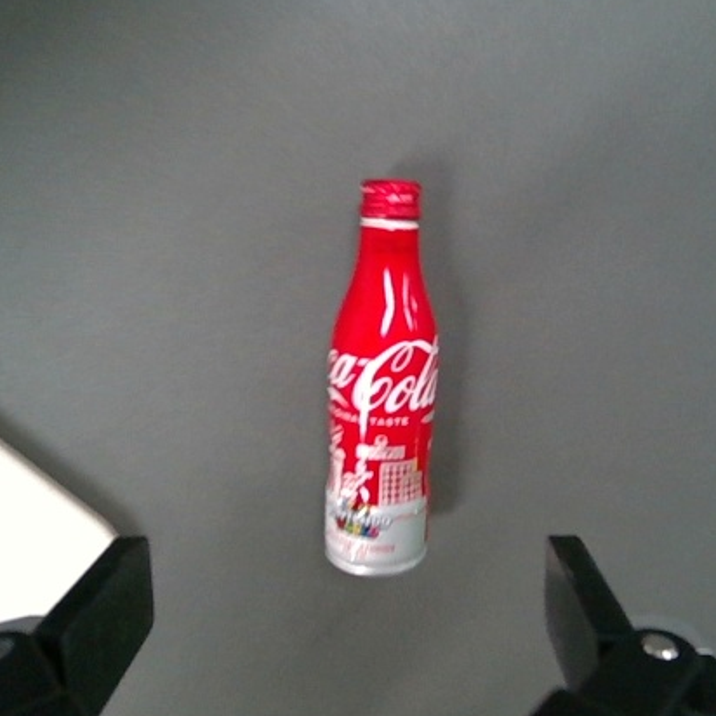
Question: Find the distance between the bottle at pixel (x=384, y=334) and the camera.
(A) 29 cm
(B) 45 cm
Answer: (A) 29 cm

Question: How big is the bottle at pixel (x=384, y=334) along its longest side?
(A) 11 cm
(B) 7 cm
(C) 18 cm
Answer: (C) 18 cm

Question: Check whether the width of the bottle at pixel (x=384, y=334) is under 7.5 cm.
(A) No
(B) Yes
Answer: (B) Yes

